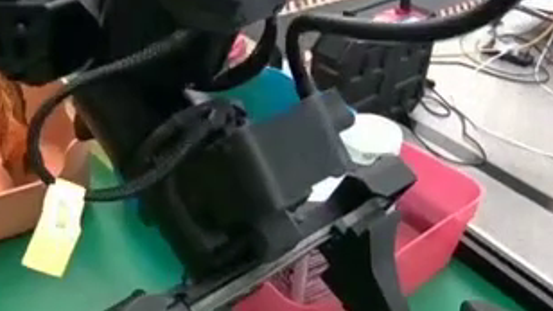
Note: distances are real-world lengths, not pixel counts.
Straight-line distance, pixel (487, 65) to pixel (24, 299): 102.2 in.
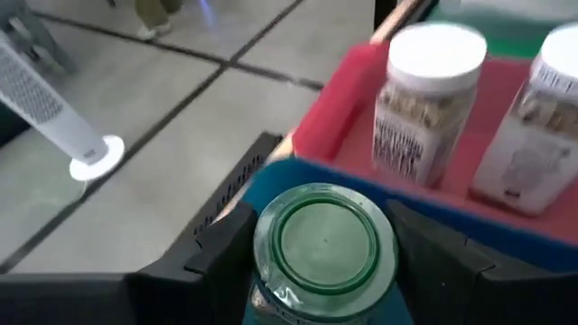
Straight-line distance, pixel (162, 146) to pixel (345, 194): 65.1 in.
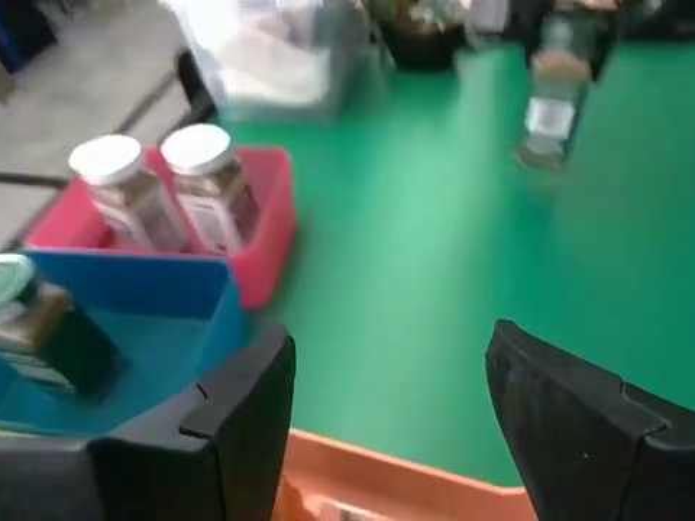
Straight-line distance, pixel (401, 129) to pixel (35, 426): 17.6 in.
